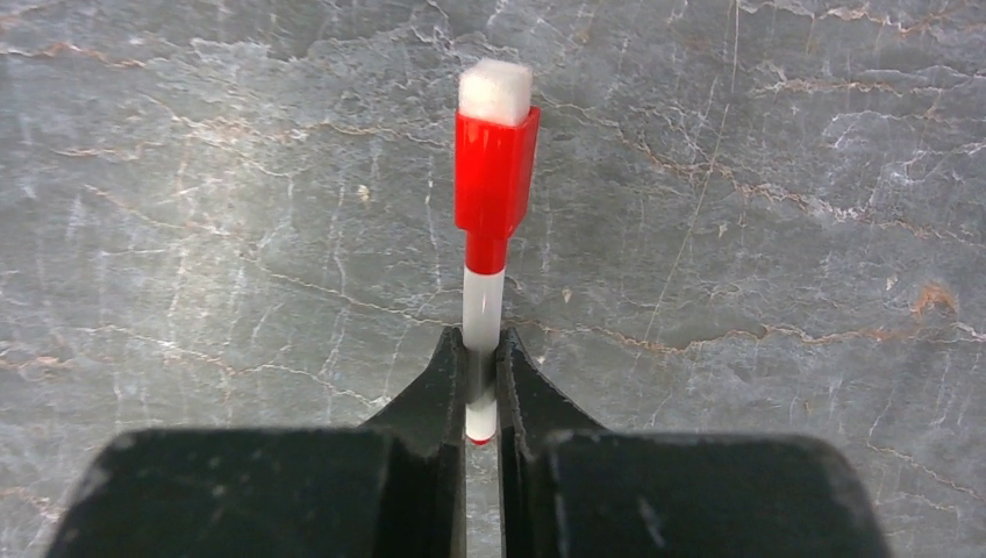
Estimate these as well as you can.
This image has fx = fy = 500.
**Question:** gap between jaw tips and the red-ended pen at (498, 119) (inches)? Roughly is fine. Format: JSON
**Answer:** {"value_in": 3}

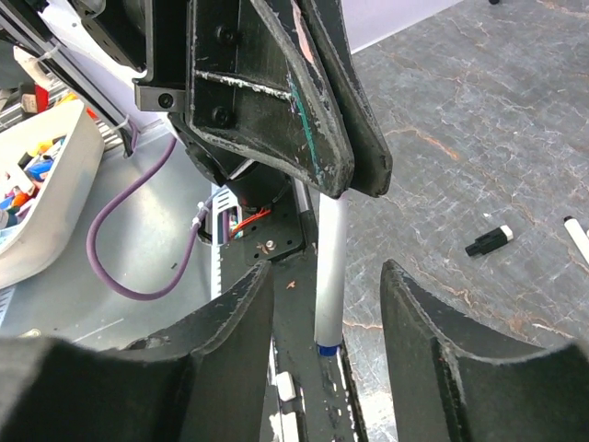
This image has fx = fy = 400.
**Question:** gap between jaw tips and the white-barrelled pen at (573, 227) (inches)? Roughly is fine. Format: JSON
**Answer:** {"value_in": 10}

